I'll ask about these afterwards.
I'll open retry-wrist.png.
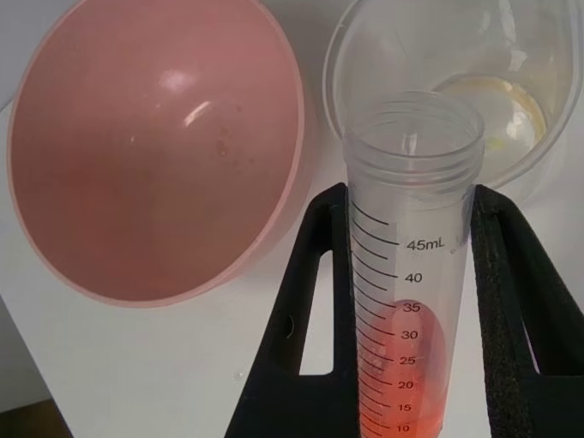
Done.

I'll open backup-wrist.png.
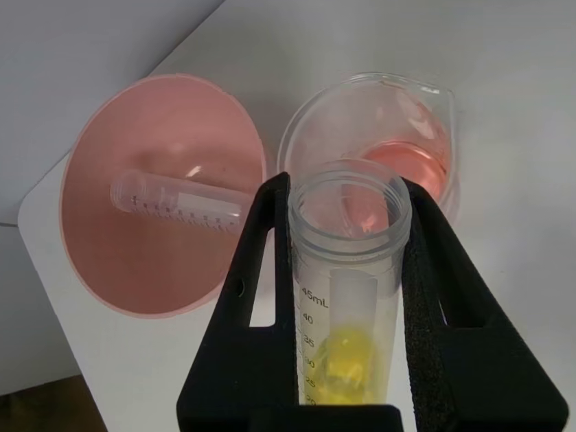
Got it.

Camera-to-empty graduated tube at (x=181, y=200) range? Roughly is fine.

0.30 m

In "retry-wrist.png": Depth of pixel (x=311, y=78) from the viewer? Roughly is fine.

0.30 m

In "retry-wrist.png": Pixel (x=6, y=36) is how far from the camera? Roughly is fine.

0.34 m

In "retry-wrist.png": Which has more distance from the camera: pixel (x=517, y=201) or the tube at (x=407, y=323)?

pixel (x=517, y=201)

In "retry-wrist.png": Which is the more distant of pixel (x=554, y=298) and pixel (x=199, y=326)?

pixel (x=199, y=326)

